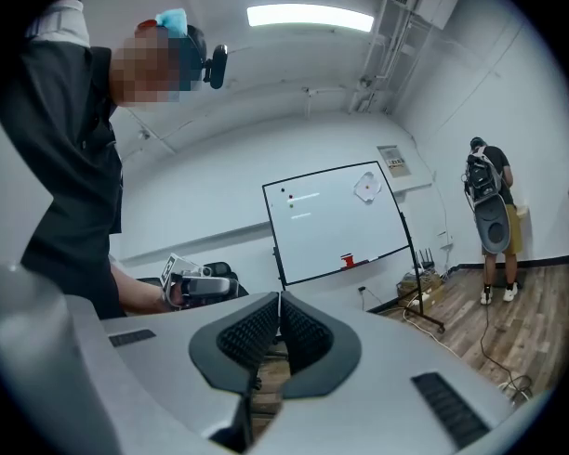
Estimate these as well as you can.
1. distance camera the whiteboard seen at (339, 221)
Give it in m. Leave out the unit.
1.19
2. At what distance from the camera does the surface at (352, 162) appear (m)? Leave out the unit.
1.76
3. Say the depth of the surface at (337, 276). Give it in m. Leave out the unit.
1.63
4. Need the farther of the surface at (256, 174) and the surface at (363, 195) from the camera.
surface at (256, 174)
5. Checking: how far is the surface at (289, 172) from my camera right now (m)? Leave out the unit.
1.76
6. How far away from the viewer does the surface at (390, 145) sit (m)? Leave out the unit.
1.81
